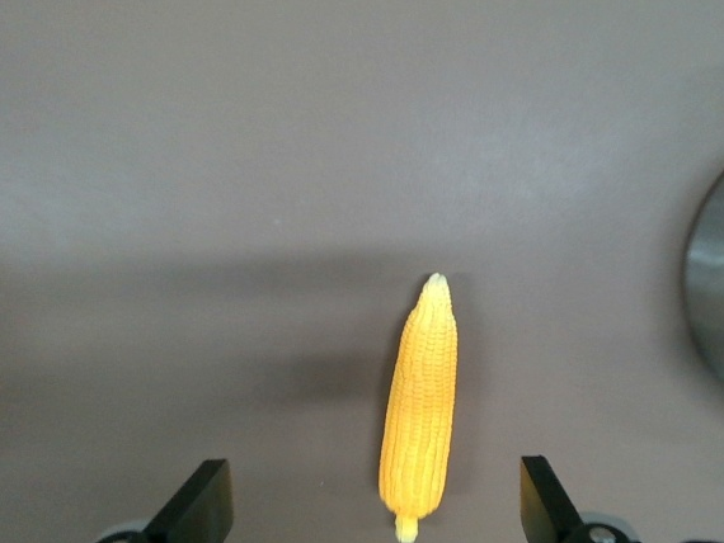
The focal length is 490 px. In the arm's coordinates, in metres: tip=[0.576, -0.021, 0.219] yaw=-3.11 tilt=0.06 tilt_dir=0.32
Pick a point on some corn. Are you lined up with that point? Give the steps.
Corn: pixel (422, 392)
Going straight down, the gripper lands at: (407, 336)
Gap right in the picture: about 0.010 m
Gap up in the picture: about -0.038 m
Picture right, in the arm's axes = (cos(yaw), sin(yaw)) = (cos(-3.11), sin(-3.11)) = (-1.000, -0.032)
Picture up, in the arm's axes = (-sin(yaw), cos(yaw)) = (0.032, -1.000)
Move = gap right * picture right + gap up * picture up = 0.010 * (-1.000, -0.032) + (-0.038) * (0.032, -1.000) = (-0.011, 0.038) m
Goal = tip + move = (0.576, -0.021) + (-0.011, 0.038) = (0.565, 0.017) m
Distance to move = sqrt((-0.011)^2 + 0.038^2) = 0.040 m
Lined up (within 0.02 m)? 0.040 >= 0.02, so no
